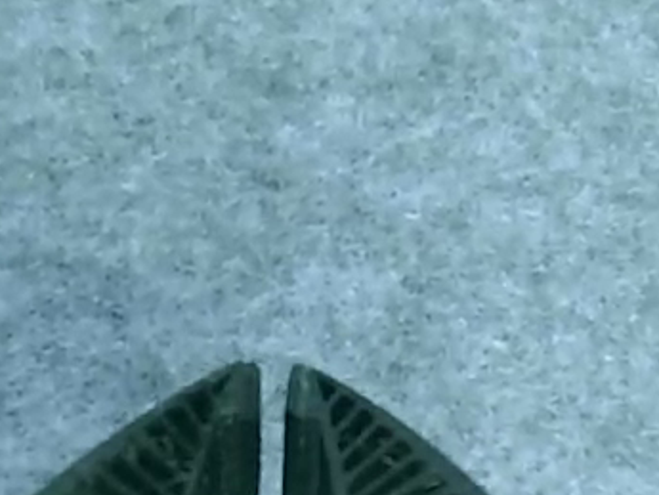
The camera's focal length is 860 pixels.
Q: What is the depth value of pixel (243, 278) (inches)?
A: It's 6.0 in away.
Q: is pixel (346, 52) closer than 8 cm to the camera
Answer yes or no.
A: no
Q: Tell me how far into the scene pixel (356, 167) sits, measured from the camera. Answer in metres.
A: Estimated at 0.156 m.
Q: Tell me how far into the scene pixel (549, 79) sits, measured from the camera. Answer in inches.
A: Roughly 6.4 in.
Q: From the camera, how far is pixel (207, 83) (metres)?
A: Around 0.154 m.
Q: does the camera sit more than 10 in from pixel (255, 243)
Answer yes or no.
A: no
